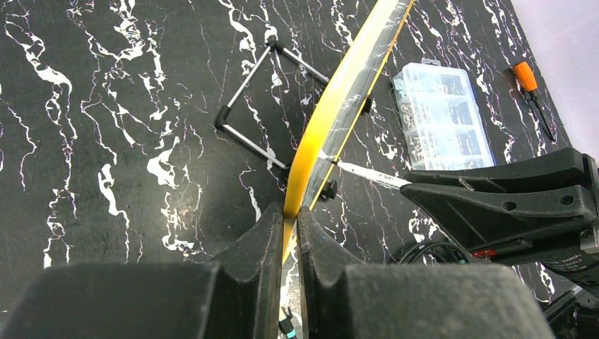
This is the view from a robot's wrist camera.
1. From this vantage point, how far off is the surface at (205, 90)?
It's 0.365 m away.
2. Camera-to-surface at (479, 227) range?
Roughly 0.251 m from the viewpoint.
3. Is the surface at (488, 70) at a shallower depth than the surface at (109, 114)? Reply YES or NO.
NO.
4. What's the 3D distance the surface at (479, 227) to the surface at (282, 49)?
I get 0.324 m.
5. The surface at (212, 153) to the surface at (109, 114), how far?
The distance is about 0.112 m.
